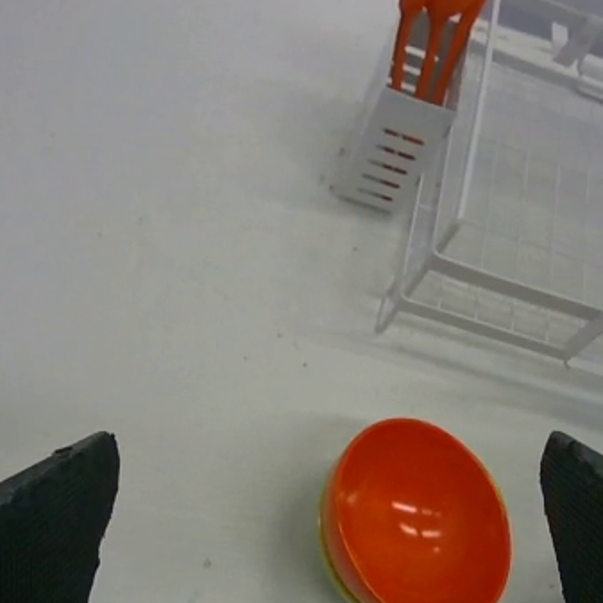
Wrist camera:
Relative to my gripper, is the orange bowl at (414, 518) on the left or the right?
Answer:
right
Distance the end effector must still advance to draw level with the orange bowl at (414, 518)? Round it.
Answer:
0.12 m
